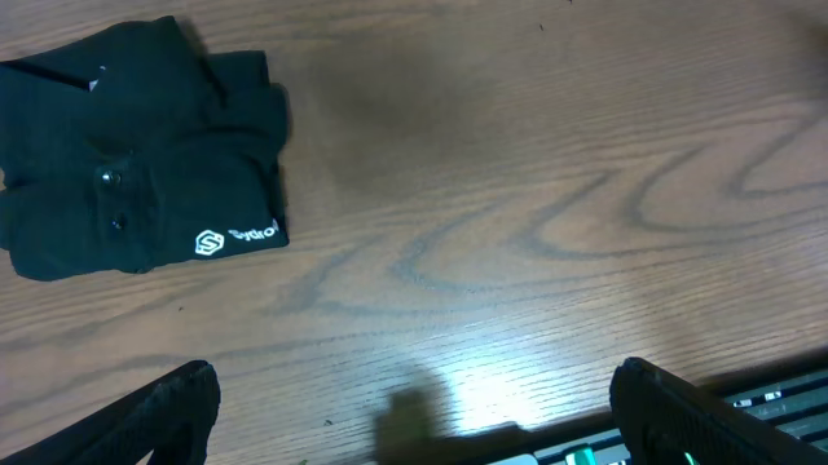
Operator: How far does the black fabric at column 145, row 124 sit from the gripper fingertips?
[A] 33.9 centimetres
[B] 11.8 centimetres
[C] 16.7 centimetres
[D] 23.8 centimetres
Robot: A
